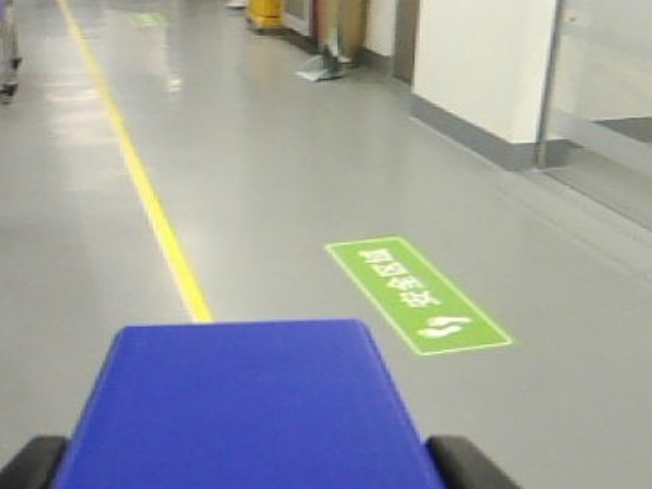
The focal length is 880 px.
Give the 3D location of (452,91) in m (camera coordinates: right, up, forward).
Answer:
(0.556, 0.671, 3.989)

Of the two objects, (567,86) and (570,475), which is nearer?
(570,475)

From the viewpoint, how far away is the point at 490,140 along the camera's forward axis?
3.736 meters

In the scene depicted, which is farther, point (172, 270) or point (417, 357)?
point (172, 270)

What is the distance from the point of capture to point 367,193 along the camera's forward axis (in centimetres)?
330.4

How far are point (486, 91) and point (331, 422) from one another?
374.2 cm

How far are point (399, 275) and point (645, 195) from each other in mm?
1004

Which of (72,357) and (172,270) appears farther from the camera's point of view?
(172,270)

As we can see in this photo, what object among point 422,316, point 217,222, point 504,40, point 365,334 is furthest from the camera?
point 504,40

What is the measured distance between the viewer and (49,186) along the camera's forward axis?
328.9 centimetres

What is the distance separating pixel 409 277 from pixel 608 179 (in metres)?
1.041

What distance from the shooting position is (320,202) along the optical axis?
320.5 cm

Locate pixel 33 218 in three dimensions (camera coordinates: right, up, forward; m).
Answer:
(-1.002, 0.089, 2.968)

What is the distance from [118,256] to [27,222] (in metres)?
0.454

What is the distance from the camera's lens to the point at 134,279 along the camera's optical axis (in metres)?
2.559

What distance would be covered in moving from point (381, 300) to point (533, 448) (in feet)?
2.381

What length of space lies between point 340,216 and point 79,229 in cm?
88.8

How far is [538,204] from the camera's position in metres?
3.262

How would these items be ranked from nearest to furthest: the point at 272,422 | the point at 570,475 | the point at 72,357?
the point at 272,422 < the point at 570,475 < the point at 72,357

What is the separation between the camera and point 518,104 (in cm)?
354.6

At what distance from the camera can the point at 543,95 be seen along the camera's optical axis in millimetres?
3554

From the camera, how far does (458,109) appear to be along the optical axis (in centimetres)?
395.4

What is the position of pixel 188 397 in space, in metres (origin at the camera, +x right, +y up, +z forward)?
(-0.019, -0.021, 0.119)
